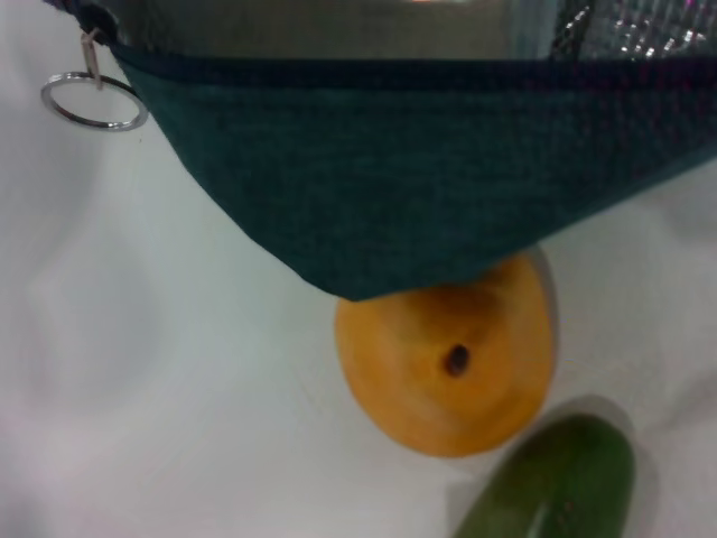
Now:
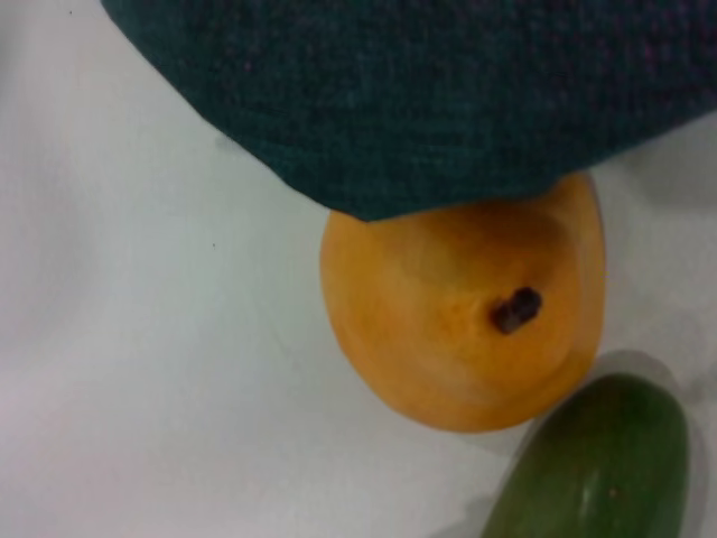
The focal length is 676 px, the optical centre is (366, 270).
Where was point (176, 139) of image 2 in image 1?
[223, 233]
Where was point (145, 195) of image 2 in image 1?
[199, 277]
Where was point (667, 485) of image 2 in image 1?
[608, 496]
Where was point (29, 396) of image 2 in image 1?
[109, 438]
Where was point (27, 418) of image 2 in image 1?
[107, 457]
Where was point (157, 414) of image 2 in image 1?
[209, 451]
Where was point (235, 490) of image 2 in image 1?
[272, 512]
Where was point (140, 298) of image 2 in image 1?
[196, 358]
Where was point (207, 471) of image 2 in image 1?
[250, 497]
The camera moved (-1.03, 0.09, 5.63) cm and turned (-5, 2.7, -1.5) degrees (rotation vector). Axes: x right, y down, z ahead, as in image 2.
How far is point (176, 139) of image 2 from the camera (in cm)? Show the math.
In image 1: (223, 233)
Lens distortion: small
Corrected for the turn = (223, 233) rotated by (5, -2.7, 1.5) degrees = (190, 168)
Parallax in y = 168 - 139 = 29 px
Pixels from centre = 168 - 270 = -102 px
Depth = (focal length * move down - pixels from centre * move ahead) / parallax = (676 * 0.09 - (-102) * 5.63) / 29 = (60.84 - (-574.26)) / 29 = 635.1 / 29 = 21.9 cm
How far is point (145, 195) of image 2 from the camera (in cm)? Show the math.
In image 1: (199, 277)
Lens distortion: small
Corrected for the turn = (199, 277) rotated by (5, -2.7, 1.5) degrees = (165, 213)
Parallax in x = 165 - 145 = 20 px
Pixels from centre = 165 - 366 = -201 px
Depth = (focal length * move right - pixels from centre * move ahead) / parallax = (676 * (-1.03) - (-201) * 5.63) / 20 = (-696.28 - (-1131.63)) / 20 = 435.35 / 20 = 21.8 cm
